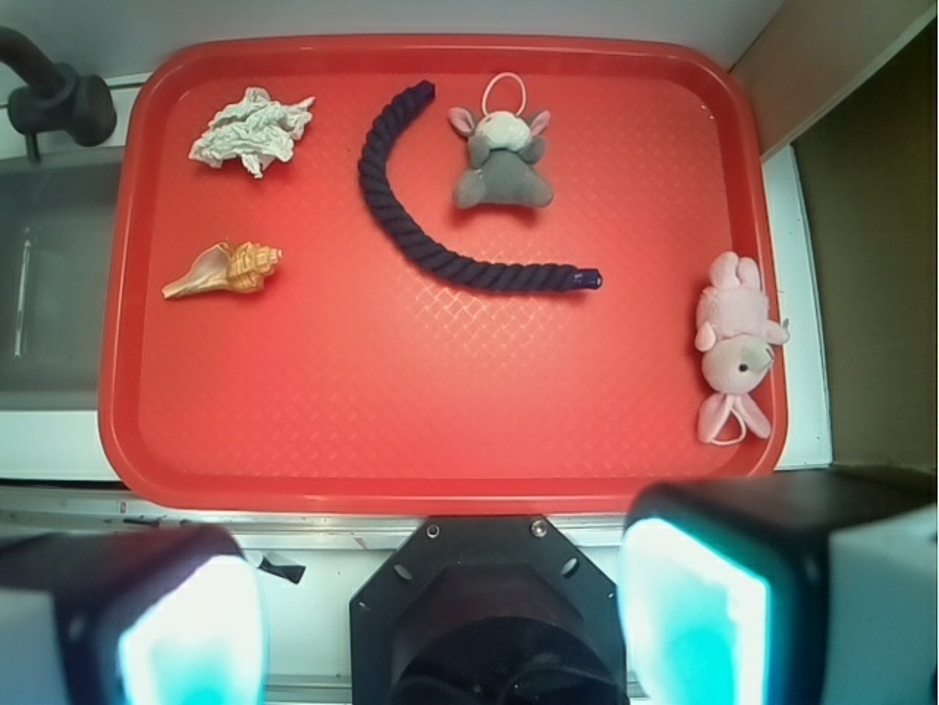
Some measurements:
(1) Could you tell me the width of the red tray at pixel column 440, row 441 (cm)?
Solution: 40.9
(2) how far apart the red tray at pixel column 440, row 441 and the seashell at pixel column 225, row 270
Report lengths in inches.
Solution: 6.3
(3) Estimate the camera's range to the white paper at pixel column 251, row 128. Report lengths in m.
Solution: 0.287
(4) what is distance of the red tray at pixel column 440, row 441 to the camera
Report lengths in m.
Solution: 0.290
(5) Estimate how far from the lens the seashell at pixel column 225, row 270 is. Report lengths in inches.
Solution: 10.8
